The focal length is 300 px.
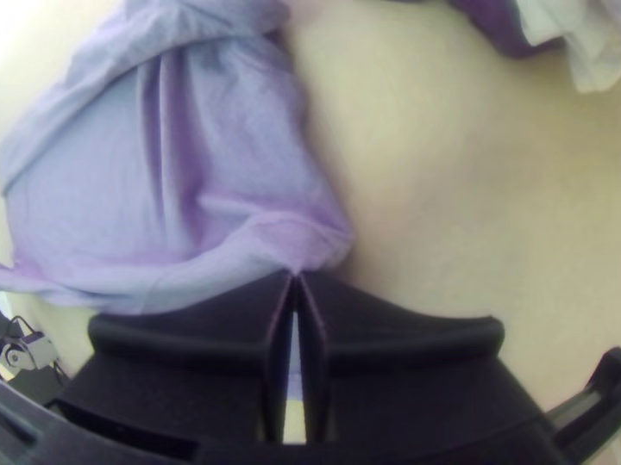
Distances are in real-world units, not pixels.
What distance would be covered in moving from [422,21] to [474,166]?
0.09m

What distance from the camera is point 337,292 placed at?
0.244 feet

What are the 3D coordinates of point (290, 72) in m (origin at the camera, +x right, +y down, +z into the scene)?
(-0.011, -0.090, 0.150)

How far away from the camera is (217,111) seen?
162 millimetres

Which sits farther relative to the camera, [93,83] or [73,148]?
[73,148]

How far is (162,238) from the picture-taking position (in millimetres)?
195

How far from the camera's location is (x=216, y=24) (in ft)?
0.44

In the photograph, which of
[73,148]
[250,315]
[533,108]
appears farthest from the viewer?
[73,148]

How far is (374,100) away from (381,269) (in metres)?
0.10

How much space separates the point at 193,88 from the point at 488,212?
0.640 feet

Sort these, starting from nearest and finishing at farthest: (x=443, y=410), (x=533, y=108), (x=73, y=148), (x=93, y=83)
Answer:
1. (x=443, y=410)
2. (x=533, y=108)
3. (x=93, y=83)
4. (x=73, y=148)

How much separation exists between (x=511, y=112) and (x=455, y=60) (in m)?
0.04

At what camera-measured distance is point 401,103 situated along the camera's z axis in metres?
0.14

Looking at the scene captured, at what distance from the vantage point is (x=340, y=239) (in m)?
0.16

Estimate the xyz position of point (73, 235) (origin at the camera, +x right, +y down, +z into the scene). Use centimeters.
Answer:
(-26.8, 1.3, 25.9)

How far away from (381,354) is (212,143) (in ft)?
0.53

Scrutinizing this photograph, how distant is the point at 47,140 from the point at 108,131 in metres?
0.13

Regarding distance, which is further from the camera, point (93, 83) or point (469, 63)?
point (93, 83)

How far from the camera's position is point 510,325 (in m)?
0.16

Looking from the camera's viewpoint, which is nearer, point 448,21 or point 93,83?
point 448,21

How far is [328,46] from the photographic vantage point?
14.6cm

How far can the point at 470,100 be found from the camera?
0.13 meters

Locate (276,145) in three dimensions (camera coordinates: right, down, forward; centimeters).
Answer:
(-1.9, -4.8, 15.9)
